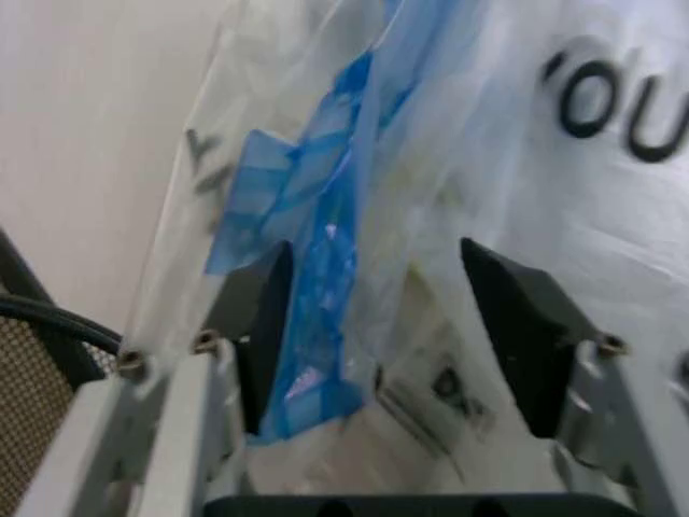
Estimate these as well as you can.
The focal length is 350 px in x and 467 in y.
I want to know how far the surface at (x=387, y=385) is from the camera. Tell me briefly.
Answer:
Somewhere near 22.7 centimetres.
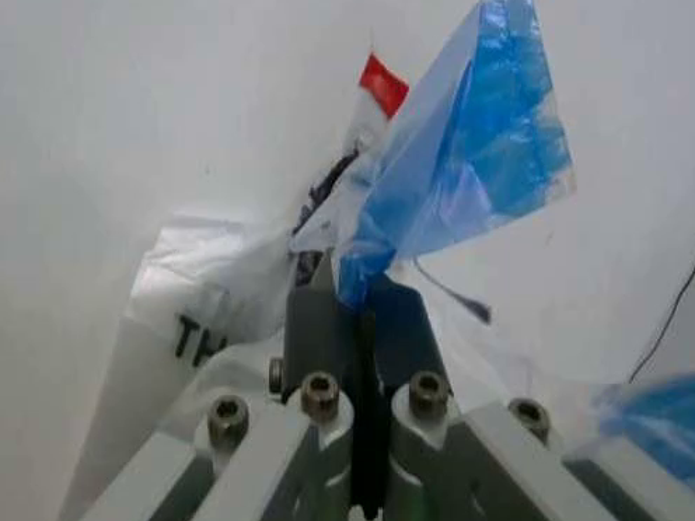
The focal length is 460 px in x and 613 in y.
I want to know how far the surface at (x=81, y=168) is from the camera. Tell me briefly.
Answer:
Somewhere near 37.3 centimetres.
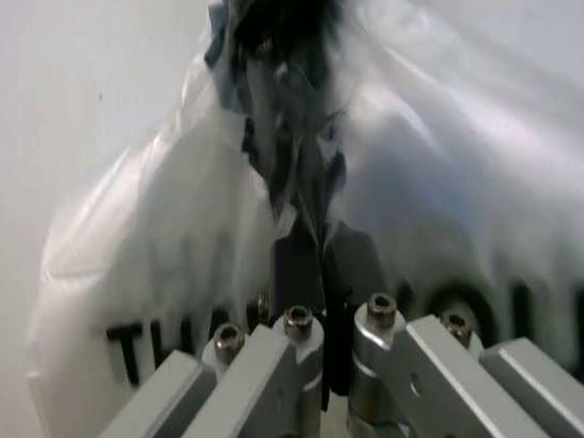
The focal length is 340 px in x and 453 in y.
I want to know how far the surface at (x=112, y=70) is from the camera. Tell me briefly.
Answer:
Somewhere near 21.3 centimetres.
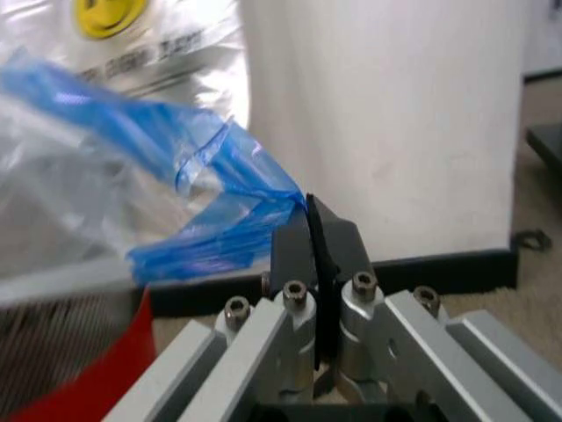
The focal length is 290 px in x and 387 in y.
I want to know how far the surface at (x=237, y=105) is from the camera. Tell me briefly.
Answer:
Somewhere near 33.4 centimetres.
